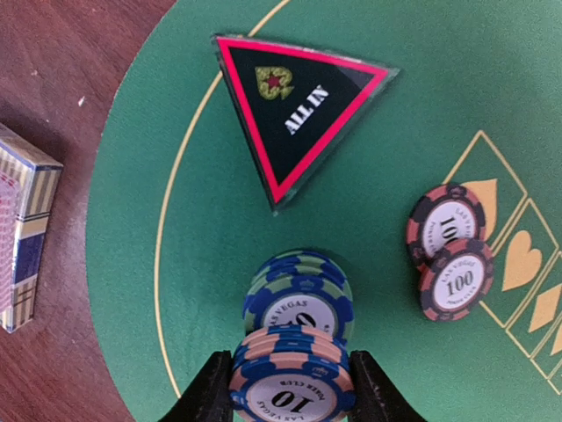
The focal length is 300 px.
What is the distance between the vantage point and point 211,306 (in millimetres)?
113

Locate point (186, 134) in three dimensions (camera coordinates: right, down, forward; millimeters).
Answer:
(-36, -27, 104)

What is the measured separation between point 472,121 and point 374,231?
65mm

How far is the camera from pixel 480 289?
0.112 m

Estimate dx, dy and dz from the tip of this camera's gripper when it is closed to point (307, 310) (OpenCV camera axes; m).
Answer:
(0.006, -0.019, 0.008)

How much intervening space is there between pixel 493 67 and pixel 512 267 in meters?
0.097

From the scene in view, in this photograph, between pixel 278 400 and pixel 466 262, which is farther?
pixel 466 262

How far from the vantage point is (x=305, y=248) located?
111mm

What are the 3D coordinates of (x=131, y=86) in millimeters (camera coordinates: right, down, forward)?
(-61, -48, 100)

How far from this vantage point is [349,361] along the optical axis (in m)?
0.086

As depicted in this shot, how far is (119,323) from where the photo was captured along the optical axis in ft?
0.372

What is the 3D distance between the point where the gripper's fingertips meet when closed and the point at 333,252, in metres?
0.046

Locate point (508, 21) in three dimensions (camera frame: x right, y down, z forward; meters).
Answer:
(0.113, -0.095, 0.100)

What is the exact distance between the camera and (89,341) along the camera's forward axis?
0.117 metres

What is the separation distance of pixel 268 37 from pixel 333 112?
0.132 feet

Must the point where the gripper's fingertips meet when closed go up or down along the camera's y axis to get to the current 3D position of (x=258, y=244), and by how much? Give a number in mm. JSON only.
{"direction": "up", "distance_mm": 41}

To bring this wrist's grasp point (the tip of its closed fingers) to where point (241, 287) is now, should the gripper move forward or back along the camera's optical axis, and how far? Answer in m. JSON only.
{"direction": "forward", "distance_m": 0.020}

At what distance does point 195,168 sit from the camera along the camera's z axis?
106 millimetres

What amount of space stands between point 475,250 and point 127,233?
14.2 cm

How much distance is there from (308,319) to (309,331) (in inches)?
0.66

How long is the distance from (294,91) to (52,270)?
135 mm

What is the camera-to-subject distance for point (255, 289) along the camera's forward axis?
102 millimetres

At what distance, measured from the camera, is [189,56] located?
100mm
